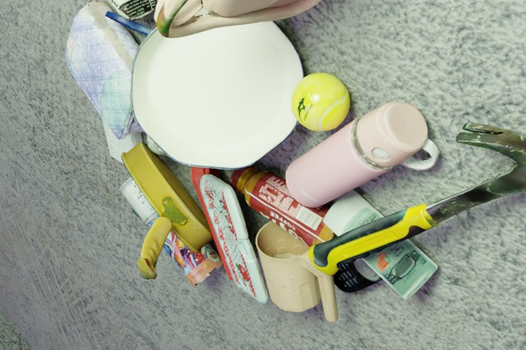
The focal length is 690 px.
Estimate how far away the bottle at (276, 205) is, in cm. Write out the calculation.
Edge pixels: (233, 171), (333, 236)
Actual span across the line of sight ≈ 16.0 cm
Span in pixels = √((333 − 233)² + (236 − 171)²) = 119 px
Depth = focal length × actual span / span in pixels = 690 × 16.0 / 119 = 92.8 cm
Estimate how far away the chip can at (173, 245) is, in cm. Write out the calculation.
Edge pixels: (129, 178), (209, 276)
Actual span across the line of sight ≈ 22.0 cm
Span in pixels = √((209 − 129)² + (276 − 178)²) = 127 px
Depth = focal length × actual span / span in pixels = 690 × 22.0 / 127 = 119.5 cm
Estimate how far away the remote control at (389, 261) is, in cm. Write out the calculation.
Edge pixels: (333, 202), (422, 286)
Actual span across the line of sight ≈ 14.5 cm
Span in pixels = √((422 − 333)² + (286 − 202)²) = 122 px
Depth = focal length × actual span / span in pixels = 690 × 14.5 / 122 = 82.0 cm
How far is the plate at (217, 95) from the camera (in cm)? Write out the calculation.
Edge pixels: (131, 77), (303, 77)
Actual span across the line of sight ≈ 20.5 cm
Span in pixels = 303 − 131 = 172 px
Depth = focal length × actual span / span in pixels = 690 × 20.5 / 172 = 82.2 cm
